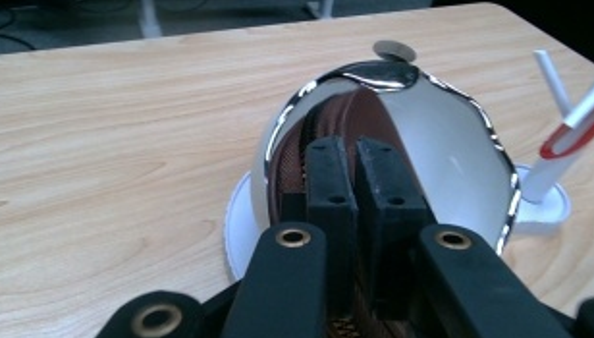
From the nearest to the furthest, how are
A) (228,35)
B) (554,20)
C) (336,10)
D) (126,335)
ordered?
(126,335) < (228,35) < (554,20) < (336,10)

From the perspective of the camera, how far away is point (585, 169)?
36.3cm

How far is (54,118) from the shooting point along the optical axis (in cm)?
32.5

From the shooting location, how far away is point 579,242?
304 mm

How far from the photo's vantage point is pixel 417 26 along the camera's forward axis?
0.518 meters

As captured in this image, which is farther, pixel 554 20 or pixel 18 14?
pixel 18 14

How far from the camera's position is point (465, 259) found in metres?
0.065

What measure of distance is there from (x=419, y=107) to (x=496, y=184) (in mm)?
60

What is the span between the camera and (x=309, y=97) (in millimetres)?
204

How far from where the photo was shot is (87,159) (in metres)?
0.302

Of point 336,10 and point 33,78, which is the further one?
point 336,10

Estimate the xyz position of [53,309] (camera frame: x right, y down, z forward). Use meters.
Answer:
(-0.129, 0.074, 0.227)

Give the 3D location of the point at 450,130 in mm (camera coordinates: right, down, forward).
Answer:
(90, -23, 241)

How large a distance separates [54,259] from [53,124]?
0.122 meters

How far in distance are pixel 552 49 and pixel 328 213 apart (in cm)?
57.3

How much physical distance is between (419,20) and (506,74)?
13.5 centimetres

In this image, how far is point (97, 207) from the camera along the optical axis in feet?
0.902

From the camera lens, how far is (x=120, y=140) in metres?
0.319

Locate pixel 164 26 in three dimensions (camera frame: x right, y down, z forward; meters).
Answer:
(-0.561, -0.608, 1.765)

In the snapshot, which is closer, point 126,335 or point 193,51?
point 126,335

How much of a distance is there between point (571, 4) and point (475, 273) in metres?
1.360

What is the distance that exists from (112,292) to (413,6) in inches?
94.95

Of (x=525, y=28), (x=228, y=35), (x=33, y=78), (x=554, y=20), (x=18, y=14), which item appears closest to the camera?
(x=33, y=78)
